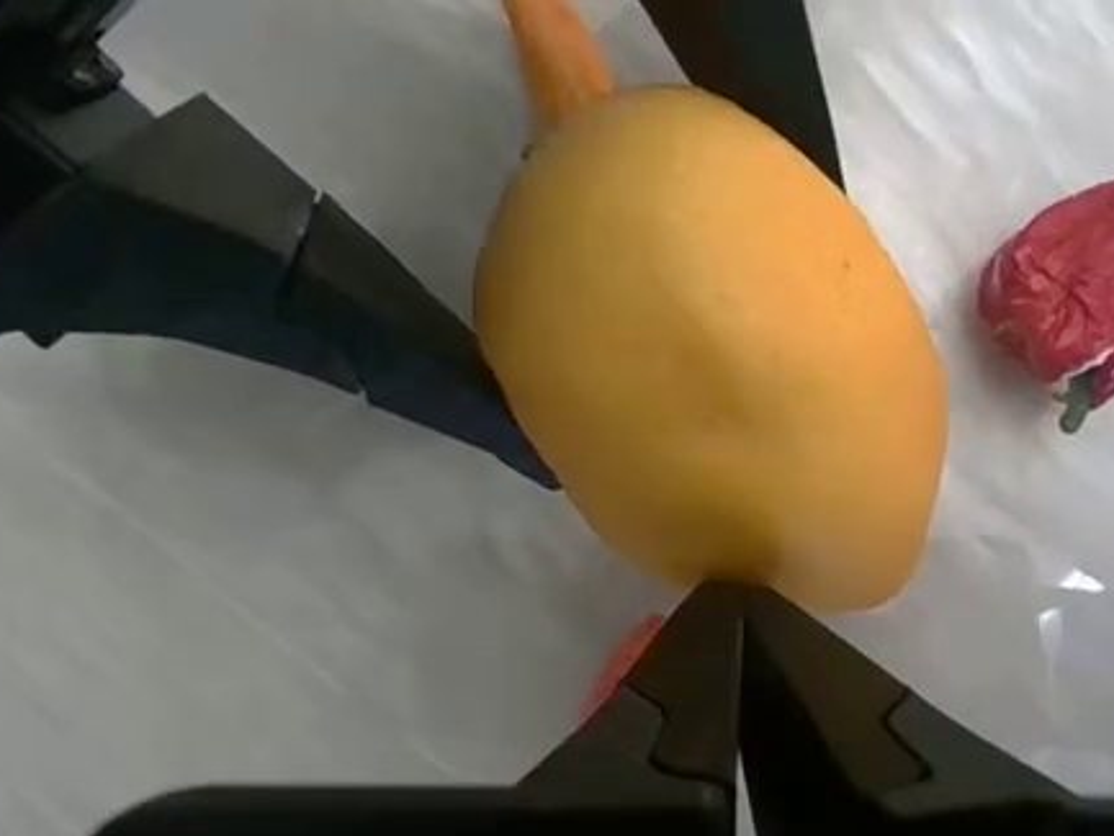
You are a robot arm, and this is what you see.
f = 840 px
**Estimate, in the real 3D scene, the distance from the yellow fruit at column 703, row 335 to the carrot at column 562, row 55. Answer in centimetres. Leave out the unit.**
7.7

**The carrot at column 562, row 55 vs the yellow fruit at column 703, row 335, which is nearer the lens?**
yellow fruit

**How long is the yellow fruit at column 703, row 335 in reality, in centimetres? Leave out the unit.**
7.4

**Would the yellow fruit at column 703, row 335 go between two walls 2 cm apart? (yes/no)**
no

